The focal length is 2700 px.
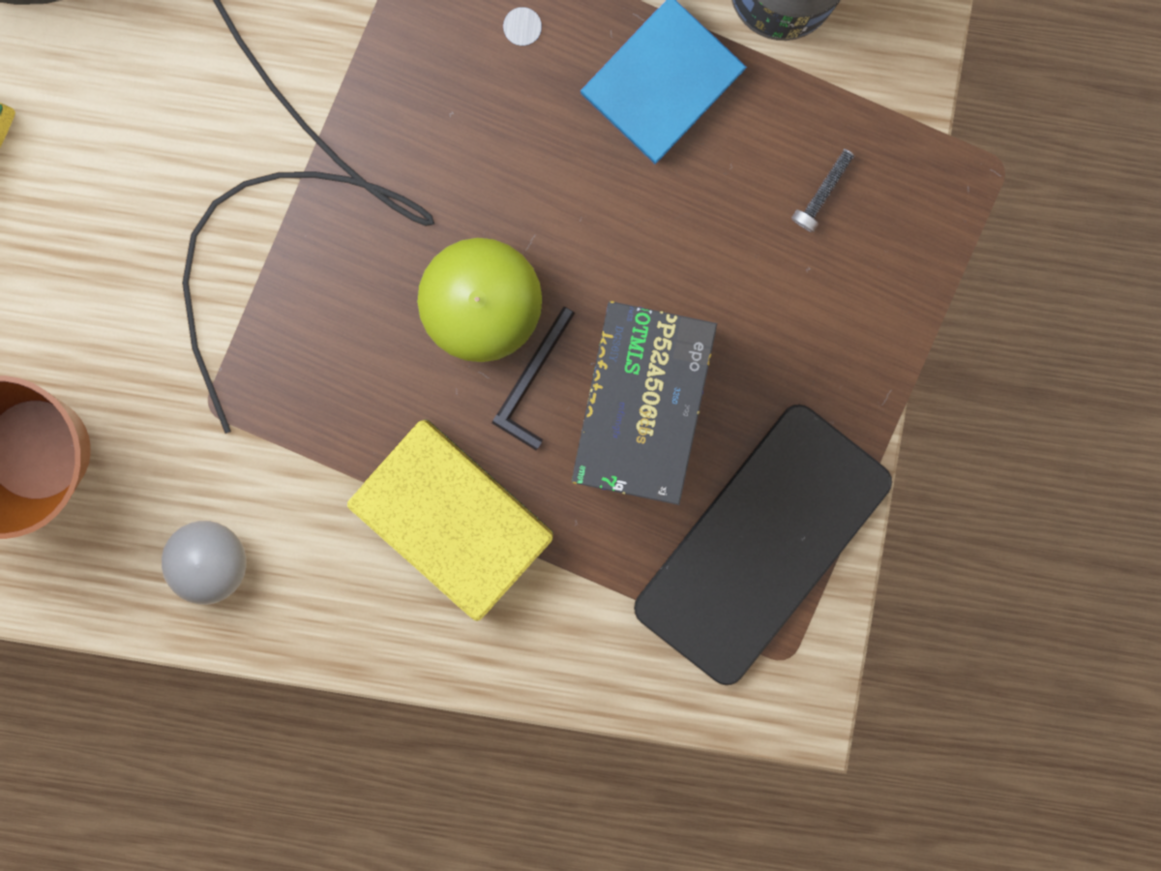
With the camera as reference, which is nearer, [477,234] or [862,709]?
[477,234]

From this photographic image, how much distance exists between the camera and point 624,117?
1544 mm

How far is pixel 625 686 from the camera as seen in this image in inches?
62.09

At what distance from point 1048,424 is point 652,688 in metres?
0.795

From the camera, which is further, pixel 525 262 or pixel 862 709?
pixel 862 709

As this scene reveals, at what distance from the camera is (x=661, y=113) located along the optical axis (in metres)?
1.544

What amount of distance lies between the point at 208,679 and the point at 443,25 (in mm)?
879

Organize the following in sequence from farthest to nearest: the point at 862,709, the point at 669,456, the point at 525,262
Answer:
1. the point at 862,709
2. the point at 525,262
3. the point at 669,456

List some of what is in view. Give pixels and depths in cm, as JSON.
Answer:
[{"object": "coin", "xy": [522, 26], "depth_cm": 156.1}, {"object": "phone", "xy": [762, 545], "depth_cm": 156.5}]

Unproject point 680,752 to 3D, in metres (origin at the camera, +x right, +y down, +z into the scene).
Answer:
(0.085, 0.268, 2.284)

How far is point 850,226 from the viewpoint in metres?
1.566

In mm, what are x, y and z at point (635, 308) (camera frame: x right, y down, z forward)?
(29, -67, 1427)

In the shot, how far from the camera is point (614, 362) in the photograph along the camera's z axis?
1.428 meters

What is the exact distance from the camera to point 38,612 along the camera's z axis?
1.577 m

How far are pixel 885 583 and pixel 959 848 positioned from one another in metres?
0.234

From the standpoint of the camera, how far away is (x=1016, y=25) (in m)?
2.261

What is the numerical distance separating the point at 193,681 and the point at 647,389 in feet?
3.143

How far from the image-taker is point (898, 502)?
2276 millimetres
